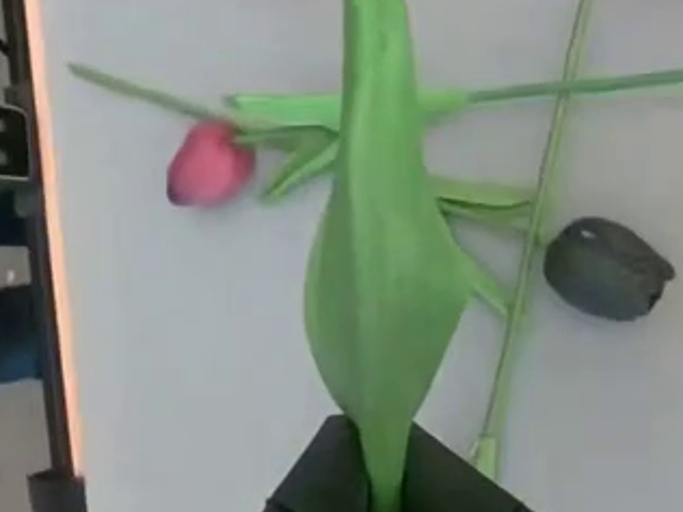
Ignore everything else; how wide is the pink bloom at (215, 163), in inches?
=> 1.6 in
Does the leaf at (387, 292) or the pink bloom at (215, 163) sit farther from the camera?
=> the pink bloom
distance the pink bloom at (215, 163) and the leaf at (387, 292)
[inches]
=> 10.5 in
